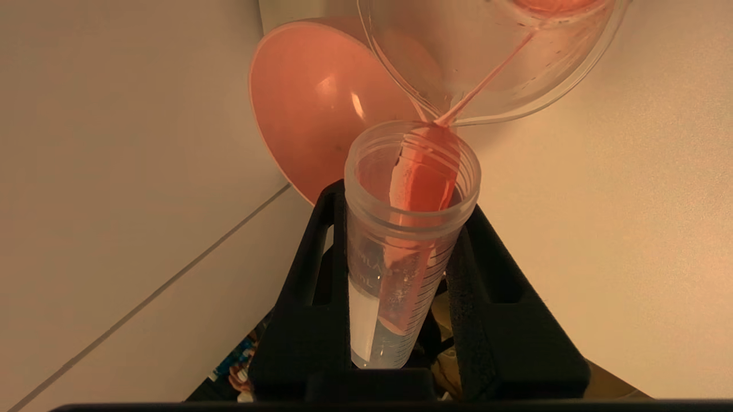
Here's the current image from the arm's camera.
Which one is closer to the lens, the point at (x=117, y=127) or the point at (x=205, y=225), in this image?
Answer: The point at (x=117, y=127)
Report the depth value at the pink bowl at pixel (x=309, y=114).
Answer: 0.29m
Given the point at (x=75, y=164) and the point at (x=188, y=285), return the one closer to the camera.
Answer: The point at (x=75, y=164)
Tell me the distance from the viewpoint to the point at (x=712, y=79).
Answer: 0.17m
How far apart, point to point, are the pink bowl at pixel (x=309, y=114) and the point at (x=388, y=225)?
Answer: 0.21m
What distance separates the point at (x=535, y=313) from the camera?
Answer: 0.07m
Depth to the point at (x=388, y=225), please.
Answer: 0.09m
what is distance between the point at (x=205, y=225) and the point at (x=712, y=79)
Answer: 0.39m
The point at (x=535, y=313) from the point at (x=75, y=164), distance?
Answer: 0.28m
